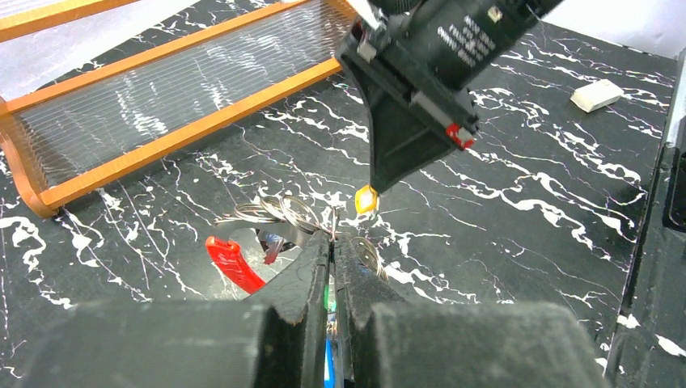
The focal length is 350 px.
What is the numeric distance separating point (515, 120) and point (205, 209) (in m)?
0.388

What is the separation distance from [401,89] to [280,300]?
17.0 cm

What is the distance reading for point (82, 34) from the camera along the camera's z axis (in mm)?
499

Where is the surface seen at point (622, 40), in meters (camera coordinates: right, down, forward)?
(0.472, -0.260, 0.571)

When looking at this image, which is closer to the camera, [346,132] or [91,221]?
[91,221]

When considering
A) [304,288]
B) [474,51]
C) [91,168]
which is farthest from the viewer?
[91,168]

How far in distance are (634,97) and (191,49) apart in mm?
620

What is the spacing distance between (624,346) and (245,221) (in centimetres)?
33.7

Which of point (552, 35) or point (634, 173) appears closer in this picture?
point (634, 173)

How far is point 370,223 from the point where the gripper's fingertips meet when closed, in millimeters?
208

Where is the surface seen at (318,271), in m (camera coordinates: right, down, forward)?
(-0.005, 0.021, 0.098)

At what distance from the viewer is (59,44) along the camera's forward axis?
0.481m

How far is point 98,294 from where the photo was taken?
1.013 feet

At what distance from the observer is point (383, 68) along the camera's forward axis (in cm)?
20.6

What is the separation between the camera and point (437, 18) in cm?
18.9

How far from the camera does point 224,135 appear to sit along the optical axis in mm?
419

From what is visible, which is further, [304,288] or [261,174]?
[261,174]

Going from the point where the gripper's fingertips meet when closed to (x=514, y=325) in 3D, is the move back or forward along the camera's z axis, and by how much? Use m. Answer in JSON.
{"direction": "back", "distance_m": 0.118}

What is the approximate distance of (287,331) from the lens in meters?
0.043

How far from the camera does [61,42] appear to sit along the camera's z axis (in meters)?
0.483

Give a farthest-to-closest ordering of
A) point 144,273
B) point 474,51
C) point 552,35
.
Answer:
point 552,35
point 144,273
point 474,51

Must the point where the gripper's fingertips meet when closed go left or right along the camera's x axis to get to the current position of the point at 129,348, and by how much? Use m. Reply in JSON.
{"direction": "left", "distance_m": 0.016}

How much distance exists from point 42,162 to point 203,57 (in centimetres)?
23.6

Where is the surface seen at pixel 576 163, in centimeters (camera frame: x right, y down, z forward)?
(28.0, -3.9, 40.4)

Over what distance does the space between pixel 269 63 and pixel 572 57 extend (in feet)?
1.477

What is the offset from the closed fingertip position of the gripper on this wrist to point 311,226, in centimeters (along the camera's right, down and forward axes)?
(-0.9, -0.5, 0.1)

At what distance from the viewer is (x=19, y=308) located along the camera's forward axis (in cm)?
30.0
